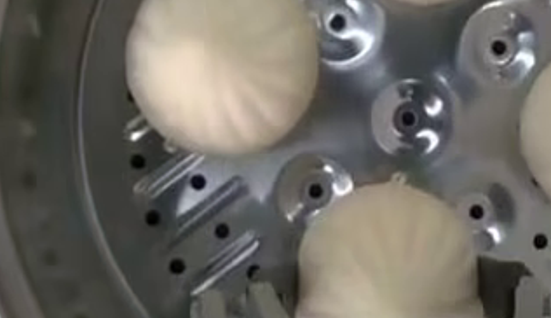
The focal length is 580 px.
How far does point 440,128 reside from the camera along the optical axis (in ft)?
0.780

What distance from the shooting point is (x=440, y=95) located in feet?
0.768

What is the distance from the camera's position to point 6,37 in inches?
7.84

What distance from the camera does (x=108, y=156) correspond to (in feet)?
0.843

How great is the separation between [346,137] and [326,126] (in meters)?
0.011

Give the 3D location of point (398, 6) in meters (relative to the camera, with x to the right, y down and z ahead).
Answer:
(0.048, -0.059, 0.216)

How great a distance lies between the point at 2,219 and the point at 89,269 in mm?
60

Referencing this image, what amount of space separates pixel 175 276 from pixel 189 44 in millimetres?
105

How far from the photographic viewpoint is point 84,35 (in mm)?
246

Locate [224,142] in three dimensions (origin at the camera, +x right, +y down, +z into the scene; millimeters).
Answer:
(-17, -6, 211)

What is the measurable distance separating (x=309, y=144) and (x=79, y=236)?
0.345ft

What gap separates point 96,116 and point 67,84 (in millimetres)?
22

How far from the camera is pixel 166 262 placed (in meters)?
0.260

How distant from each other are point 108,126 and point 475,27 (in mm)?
159

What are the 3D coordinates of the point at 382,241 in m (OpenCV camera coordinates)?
(0.040, 0.031, 0.210)

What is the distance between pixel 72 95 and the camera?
255mm

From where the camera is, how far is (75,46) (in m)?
0.240

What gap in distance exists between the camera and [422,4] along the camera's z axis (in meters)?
0.212
